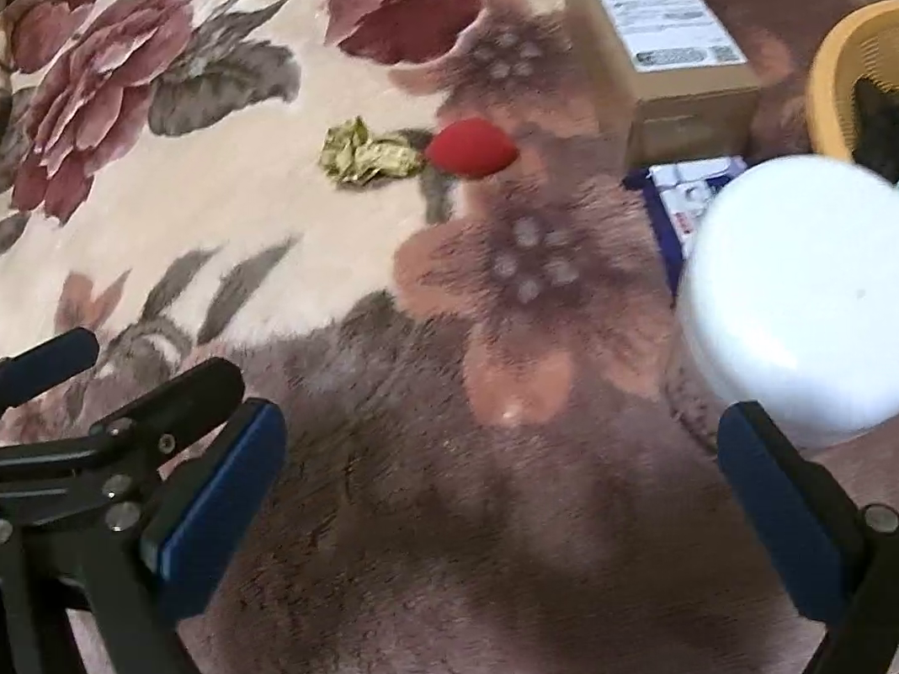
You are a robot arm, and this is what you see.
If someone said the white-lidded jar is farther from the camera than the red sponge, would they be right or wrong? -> wrong
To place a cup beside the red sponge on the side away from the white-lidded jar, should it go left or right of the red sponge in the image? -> left
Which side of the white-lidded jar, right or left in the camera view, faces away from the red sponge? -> right
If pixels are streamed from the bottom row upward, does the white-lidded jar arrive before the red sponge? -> yes
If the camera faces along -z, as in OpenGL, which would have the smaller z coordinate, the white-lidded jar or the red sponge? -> the red sponge
